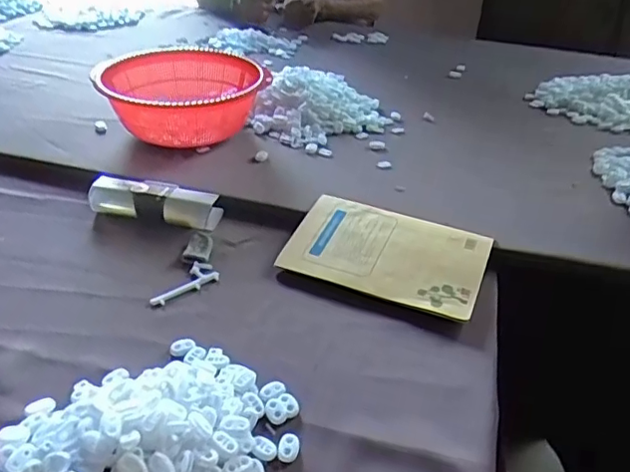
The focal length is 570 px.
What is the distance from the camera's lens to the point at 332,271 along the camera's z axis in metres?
0.604

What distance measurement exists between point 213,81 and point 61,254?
43.5cm

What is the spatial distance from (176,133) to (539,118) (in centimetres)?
61.0

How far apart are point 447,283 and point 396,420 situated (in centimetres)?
17.8

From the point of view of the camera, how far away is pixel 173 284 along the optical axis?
599 mm

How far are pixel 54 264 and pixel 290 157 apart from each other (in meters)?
0.356

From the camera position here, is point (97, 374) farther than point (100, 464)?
Yes

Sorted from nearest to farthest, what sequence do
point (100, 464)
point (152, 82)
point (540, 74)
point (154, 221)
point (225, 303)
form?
point (100, 464) < point (225, 303) < point (154, 221) < point (152, 82) < point (540, 74)

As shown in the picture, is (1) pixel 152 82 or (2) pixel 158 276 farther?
(1) pixel 152 82

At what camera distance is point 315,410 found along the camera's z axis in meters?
0.465

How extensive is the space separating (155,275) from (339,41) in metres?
0.984

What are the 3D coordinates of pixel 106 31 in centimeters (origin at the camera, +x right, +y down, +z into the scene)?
(-51.1, -50.1, 139.2)

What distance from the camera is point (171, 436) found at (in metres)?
0.413

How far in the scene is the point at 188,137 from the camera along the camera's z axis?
0.826 meters

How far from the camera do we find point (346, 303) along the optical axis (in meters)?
0.578

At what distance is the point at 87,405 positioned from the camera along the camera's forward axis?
43.2 cm

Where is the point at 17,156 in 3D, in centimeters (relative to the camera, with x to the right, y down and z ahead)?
(-42.0, -11.2, 80.3)

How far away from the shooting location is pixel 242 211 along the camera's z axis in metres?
0.708

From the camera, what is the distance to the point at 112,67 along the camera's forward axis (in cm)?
85.3

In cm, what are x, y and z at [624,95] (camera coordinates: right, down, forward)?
(58.7, -26.7, 107.8)

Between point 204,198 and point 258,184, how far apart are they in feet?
0.502

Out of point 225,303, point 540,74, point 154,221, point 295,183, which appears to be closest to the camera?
point 225,303
